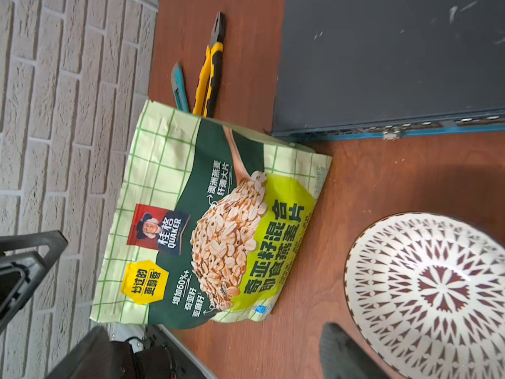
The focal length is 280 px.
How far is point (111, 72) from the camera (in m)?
0.73
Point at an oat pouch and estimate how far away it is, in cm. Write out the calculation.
Pixel: (212, 214)
Opposite edges: (179, 328), (238, 126)
Apparent span = √((238 − 179)² + (328 − 126)²) = 210 px
True span ≈ 20.6 cm
Depth = focal length × true span ÷ apparent span = 280 × 20.6 ÷ 210 = 27.5 cm
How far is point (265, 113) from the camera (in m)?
0.41
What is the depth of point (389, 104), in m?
0.24
